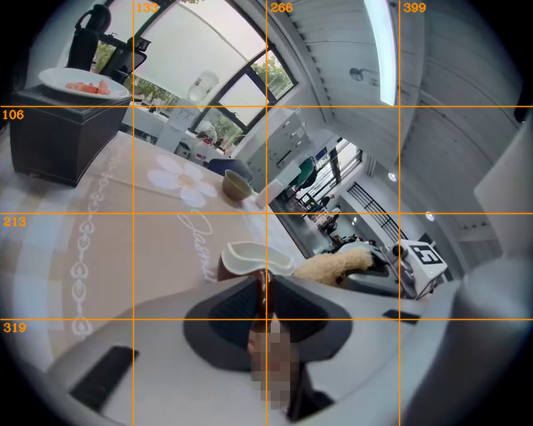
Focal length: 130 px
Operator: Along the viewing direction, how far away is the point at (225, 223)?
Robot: 0.28 m
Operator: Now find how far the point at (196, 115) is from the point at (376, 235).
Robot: 5.83 m
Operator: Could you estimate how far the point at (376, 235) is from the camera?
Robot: 3.68 m
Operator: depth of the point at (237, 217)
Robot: 0.33 m
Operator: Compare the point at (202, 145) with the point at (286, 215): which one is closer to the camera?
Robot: The point at (202, 145)
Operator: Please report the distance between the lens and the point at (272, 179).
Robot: 2.88 m
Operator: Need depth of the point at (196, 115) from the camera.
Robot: 1.36 m
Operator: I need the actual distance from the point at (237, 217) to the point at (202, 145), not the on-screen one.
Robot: 2.15 m
